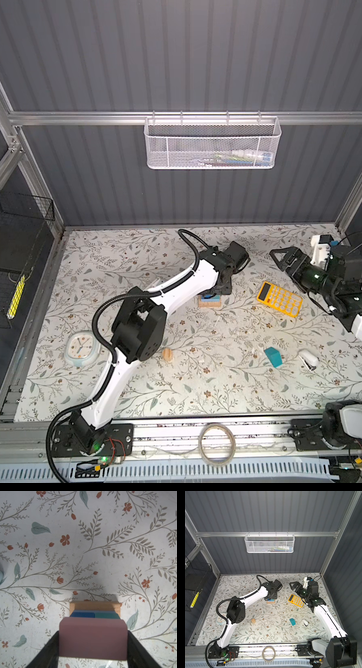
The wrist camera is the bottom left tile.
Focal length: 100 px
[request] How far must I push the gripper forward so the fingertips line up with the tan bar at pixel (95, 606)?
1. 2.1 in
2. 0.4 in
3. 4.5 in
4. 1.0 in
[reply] 1
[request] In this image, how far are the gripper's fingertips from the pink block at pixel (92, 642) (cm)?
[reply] 0.9 cm
